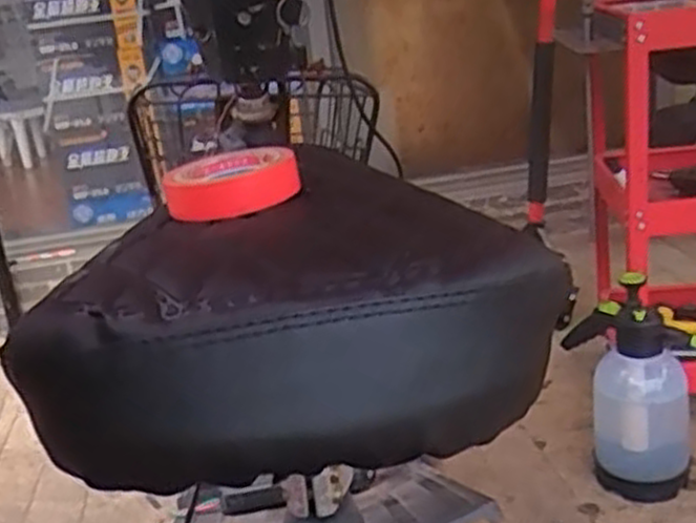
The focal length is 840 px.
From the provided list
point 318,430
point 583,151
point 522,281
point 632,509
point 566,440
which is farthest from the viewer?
point 583,151

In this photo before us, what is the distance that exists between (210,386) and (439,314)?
0.245 ft

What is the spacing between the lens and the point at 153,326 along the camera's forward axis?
0.26m

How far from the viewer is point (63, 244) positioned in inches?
81.15

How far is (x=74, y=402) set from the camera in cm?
27.6

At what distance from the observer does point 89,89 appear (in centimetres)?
194.3

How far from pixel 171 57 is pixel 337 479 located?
5.709 feet

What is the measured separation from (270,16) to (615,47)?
31.00 inches

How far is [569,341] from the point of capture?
4.431ft

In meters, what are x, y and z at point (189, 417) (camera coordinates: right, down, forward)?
(-0.048, 0.048, 0.258)

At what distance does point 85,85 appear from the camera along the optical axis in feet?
6.40

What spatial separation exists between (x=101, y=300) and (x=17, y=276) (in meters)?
1.92

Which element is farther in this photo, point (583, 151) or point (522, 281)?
point (583, 151)

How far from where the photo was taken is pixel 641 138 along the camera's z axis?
4.235ft

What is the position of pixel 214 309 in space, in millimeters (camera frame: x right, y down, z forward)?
(-42, 15, 263)

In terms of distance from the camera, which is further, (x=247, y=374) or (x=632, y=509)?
(x=632, y=509)

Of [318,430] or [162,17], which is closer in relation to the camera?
[318,430]

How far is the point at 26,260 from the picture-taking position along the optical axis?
204.4 centimetres

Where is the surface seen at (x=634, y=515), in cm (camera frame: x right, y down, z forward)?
(42.9, 37.9, 125.3)

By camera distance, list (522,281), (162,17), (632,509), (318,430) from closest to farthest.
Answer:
1. (318,430)
2. (522,281)
3. (632,509)
4. (162,17)

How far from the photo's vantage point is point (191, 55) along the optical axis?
1.96m

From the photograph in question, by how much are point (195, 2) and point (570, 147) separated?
167.5cm

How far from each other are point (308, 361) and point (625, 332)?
108.3cm
